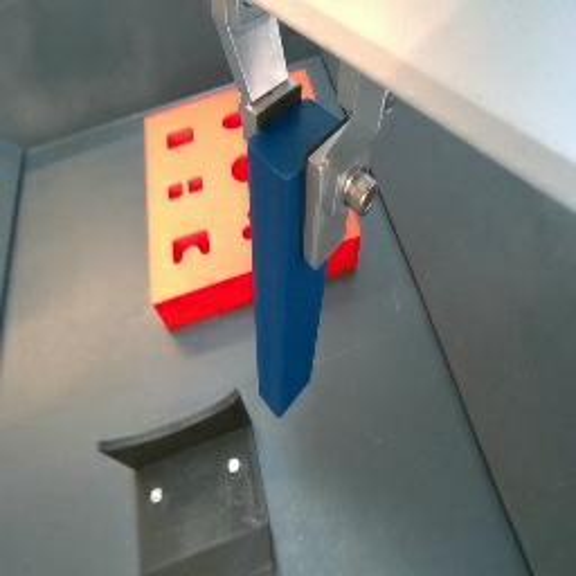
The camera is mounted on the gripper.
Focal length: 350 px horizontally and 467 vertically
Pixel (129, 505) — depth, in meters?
0.337 meters

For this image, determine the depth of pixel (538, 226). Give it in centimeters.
30.8 centimeters

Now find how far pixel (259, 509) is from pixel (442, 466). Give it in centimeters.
17.4 centimeters

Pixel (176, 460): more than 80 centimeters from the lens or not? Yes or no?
no

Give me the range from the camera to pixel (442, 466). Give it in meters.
0.329 meters

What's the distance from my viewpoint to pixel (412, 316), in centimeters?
39.0 centimeters

